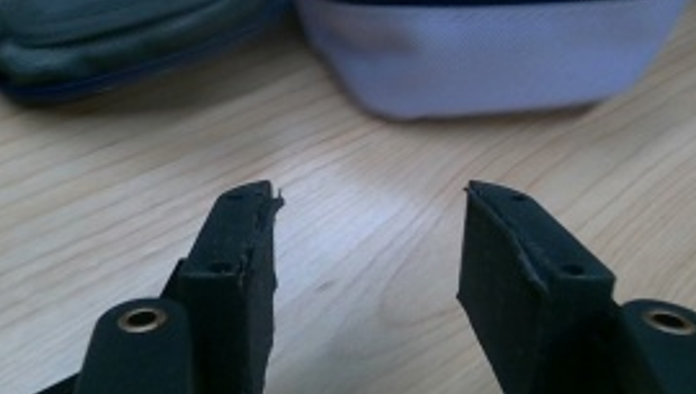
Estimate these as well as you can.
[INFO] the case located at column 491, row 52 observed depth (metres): 0.15
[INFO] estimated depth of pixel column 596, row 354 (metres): 0.07
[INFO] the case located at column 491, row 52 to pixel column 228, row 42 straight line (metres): 0.08
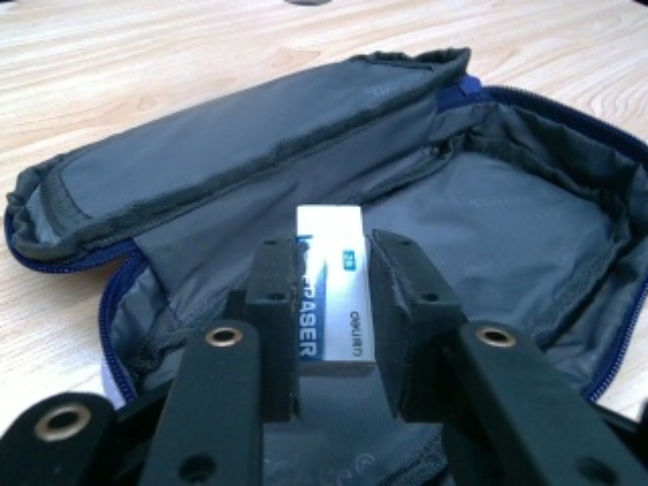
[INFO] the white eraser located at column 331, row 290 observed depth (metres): 0.11
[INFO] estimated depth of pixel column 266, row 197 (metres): 0.17
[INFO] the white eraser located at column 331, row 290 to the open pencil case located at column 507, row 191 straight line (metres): 0.14
